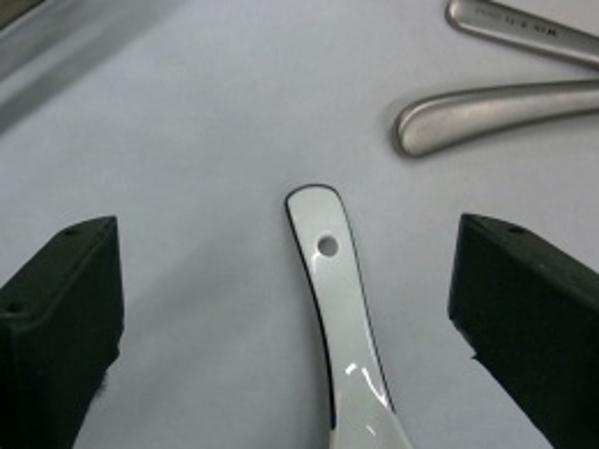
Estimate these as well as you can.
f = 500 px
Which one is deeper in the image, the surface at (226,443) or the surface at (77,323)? The surface at (226,443).
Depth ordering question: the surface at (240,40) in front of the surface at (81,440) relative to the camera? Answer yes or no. No.
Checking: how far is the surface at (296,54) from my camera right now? About 0.161 m.
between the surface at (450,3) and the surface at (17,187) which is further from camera The surface at (450,3).
